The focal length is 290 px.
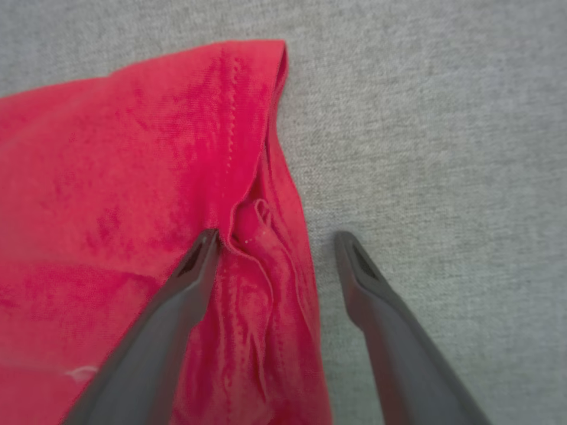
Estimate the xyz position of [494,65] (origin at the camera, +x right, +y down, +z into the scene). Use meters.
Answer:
(0.063, -0.044, 0.088)

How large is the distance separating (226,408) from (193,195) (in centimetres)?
7.4

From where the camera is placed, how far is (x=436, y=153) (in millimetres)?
90

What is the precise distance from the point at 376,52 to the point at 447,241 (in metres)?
0.062

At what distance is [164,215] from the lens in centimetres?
9.5

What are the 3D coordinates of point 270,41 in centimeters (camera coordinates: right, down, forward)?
(-0.4, -5.3, 8.9)

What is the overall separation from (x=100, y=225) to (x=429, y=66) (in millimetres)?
117

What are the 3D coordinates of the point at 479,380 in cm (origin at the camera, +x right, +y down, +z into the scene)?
(6.4, 5.5, 9.7)

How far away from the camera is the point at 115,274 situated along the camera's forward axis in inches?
3.92

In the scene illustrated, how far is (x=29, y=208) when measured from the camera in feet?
0.314

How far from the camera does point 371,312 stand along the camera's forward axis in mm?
74

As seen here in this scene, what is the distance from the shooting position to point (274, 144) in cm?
9.2

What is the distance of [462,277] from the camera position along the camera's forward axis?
93 mm

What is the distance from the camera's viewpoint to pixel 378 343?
0.231 feet

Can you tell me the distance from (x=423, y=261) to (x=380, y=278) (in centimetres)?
2.2

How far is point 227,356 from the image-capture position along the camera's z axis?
0.322 ft

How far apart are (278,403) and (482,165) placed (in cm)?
10.1

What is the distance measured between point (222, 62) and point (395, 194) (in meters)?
0.067
